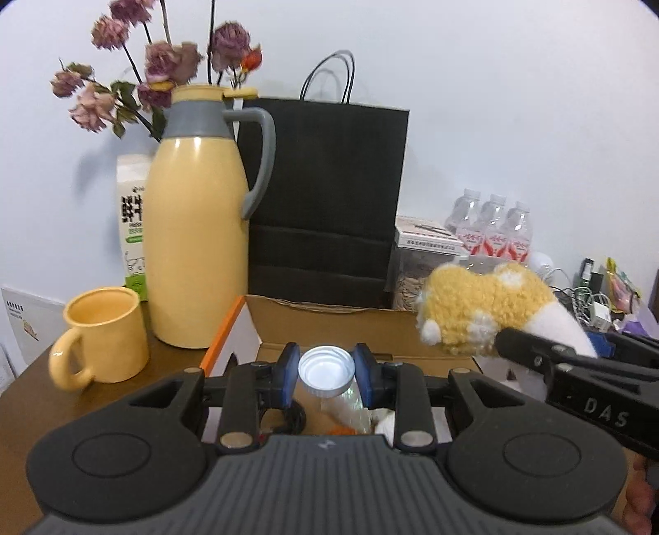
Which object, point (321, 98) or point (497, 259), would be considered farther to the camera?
point (497, 259)

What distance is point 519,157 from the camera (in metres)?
0.52

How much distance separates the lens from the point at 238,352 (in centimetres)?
29.9

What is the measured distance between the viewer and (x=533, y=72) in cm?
44.4

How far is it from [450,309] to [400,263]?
31.7cm

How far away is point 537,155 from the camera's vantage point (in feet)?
1.68

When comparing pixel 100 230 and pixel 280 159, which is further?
pixel 100 230

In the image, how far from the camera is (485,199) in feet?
1.81

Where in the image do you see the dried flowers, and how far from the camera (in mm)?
[157,66], 278 mm

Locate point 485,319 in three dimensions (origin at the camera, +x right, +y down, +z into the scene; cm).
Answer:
(8.7, 2.4, 15.4)

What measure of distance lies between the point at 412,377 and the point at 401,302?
0.41 meters

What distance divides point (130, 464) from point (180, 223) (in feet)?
0.99

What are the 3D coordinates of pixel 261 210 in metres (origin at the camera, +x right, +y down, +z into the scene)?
(-0.103, -0.100, 0.462)

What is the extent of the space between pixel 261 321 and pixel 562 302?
639 millimetres

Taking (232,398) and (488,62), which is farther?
(488,62)

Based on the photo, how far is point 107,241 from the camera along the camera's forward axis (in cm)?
57.8

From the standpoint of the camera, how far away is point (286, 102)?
41.0cm

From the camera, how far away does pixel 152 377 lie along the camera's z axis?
29.0cm
